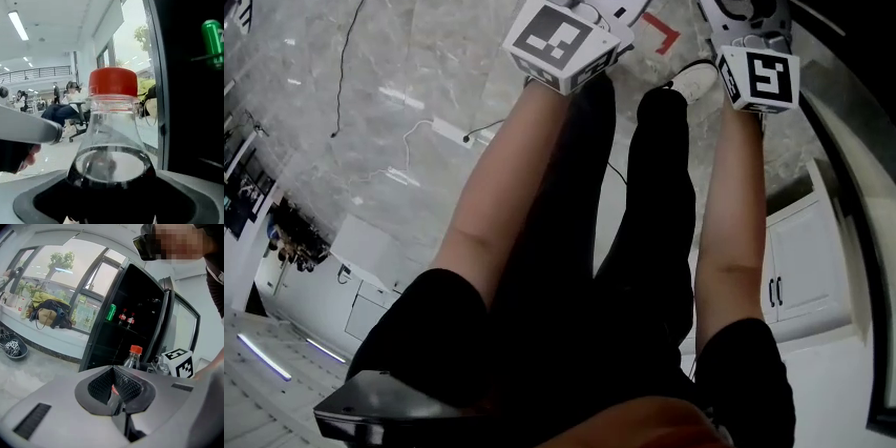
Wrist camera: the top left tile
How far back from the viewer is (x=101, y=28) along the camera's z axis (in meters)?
2.373

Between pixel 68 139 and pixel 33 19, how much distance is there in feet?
10.026

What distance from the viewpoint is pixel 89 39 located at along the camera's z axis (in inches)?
118.79

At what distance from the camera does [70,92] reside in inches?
104.98

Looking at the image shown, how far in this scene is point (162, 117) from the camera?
0.216 m

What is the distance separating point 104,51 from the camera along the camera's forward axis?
266.4cm

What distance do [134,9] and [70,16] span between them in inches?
74.29

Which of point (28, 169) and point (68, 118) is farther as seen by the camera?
point (68, 118)

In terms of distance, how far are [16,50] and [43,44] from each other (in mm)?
1040

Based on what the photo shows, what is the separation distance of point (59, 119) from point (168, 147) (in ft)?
5.654

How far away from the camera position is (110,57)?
236.5 centimetres

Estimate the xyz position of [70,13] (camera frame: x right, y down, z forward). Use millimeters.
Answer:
(-1019, -2486, 2233)

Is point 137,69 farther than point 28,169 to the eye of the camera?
Yes

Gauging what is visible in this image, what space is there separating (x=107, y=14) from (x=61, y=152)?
108.89 inches

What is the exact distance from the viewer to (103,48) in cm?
252.8

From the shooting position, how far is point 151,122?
106.6 centimetres

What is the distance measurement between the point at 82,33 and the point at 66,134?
3147 millimetres

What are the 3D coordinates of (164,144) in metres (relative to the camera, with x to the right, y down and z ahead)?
(0.110, 0.067, 0.218)

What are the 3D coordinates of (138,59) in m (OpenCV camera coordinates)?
(0.438, -0.885, 1.803)

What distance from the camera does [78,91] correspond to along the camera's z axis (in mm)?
2774
